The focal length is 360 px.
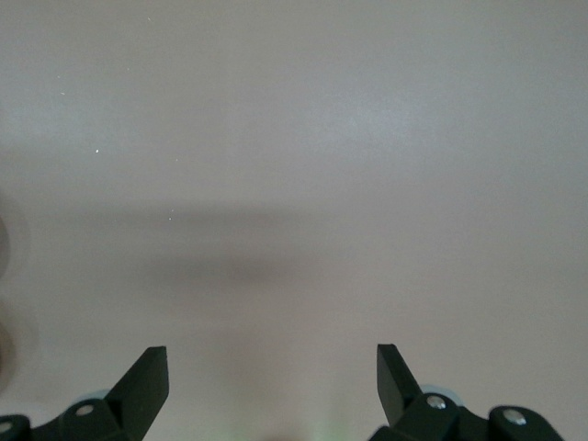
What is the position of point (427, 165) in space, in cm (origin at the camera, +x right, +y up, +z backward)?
(20.6, 8.8, -55.7)

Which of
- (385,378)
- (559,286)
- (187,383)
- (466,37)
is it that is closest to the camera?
(385,378)

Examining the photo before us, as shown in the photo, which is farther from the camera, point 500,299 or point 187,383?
point 187,383

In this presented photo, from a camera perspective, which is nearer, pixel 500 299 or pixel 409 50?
pixel 409 50

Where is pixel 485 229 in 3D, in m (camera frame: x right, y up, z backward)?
(0.305, -0.012, -0.570)

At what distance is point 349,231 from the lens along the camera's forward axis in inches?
22.90

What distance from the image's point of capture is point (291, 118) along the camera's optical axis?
55.4cm

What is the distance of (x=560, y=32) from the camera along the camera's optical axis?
514 mm

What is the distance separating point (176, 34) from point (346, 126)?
0.971ft

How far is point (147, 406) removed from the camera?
129 millimetres

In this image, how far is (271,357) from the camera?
628 mm

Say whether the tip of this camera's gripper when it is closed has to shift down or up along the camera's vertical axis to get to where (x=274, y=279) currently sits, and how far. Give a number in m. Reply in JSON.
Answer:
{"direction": "down", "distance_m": 0.038}

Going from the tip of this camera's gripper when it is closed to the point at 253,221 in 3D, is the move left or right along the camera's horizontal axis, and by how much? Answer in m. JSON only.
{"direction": "left", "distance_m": 0.060}

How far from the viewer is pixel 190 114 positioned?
560 mm

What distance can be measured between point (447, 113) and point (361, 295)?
32.0 cm

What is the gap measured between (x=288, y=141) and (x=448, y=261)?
32.6cm

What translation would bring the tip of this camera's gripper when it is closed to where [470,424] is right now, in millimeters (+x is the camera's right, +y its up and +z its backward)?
(61, 2, 63)

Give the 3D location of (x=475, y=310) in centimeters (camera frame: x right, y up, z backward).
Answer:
(30.2, -14.9, -59.5)

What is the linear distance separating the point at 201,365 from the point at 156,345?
0.287ft

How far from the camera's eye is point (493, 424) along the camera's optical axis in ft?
0.32

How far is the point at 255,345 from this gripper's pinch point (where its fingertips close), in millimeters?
492

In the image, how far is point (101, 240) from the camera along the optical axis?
0.60m

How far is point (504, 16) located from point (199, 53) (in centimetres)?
45.5

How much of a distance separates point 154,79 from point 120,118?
0.08 metres

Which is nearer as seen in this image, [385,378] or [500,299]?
[385,378]

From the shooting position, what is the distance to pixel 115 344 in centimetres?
63.7

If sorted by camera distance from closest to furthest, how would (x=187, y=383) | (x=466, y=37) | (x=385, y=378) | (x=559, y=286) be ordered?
1. (x=385, y=378)
2. (x=466, y=37)
3. (x=559, y=286)
4. (x=187, y=383)
